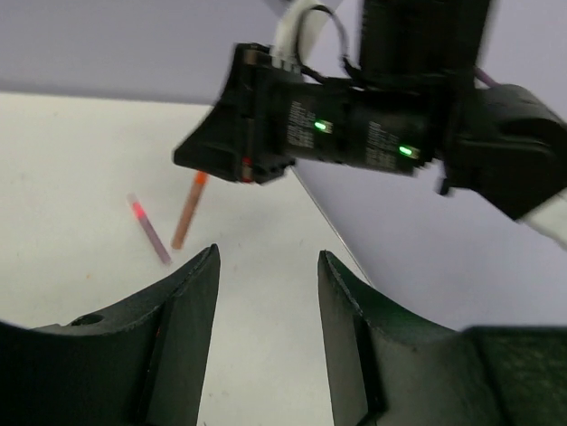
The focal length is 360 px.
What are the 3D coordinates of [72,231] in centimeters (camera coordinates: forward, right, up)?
(43.9, -26.4, -2.3)

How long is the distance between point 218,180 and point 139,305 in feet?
1.922

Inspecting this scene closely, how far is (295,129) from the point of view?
0.814 feet

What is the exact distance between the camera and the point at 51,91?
538 millimetres

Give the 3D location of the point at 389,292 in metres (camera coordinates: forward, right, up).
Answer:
(0.804, 0.241, -0.182)

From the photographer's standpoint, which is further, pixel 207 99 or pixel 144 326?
pixel 207 99

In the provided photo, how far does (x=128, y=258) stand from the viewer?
0.464 m

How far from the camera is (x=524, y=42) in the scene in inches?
22.66

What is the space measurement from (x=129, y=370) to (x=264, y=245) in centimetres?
57.2

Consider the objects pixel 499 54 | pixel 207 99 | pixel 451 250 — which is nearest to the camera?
pixel 499 54

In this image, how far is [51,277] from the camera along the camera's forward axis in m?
0.395

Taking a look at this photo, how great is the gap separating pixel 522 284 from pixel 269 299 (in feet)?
1.527

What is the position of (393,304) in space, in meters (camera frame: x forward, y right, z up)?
(0.090, 0.028, -0.023)

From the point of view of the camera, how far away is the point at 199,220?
57.5cm

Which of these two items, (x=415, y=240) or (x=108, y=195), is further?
(x=415, y=240)

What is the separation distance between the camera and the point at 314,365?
55.0 cm

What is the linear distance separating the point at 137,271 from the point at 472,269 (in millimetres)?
606

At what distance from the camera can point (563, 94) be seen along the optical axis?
1.825 ft

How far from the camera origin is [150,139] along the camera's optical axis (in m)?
0.609

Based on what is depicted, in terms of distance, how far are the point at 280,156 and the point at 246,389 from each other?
336 millimetres

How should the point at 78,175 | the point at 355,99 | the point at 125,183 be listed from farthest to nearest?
1. the point at 125,183
2. the point at 78,175
3. the point at 355,99

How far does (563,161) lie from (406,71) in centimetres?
10.2
